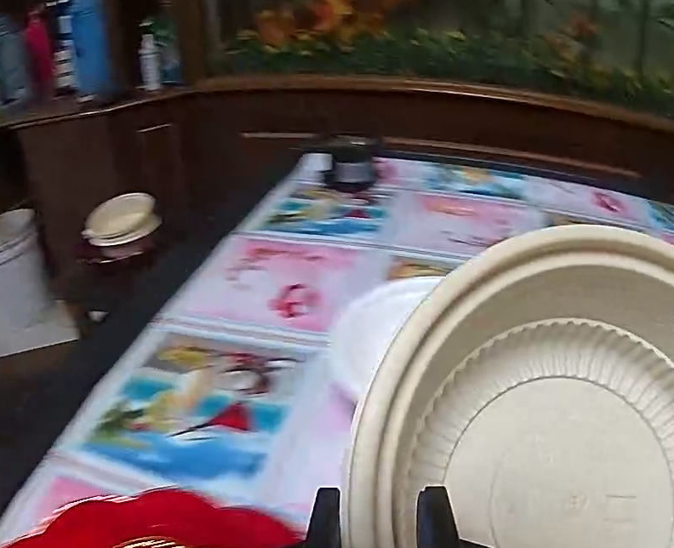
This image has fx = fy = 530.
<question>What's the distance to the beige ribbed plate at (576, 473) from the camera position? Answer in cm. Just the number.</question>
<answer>14.2</answer>
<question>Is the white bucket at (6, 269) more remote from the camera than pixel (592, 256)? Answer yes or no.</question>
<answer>Yes</answer>
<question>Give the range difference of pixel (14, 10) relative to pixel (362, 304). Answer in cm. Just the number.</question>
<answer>128.2</answer>
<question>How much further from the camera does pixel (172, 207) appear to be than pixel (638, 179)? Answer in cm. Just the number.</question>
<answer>37.8</answer>
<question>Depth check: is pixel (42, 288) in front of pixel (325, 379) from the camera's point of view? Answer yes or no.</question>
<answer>No</answer>
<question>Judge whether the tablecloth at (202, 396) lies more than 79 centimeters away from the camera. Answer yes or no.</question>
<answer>No</answer>
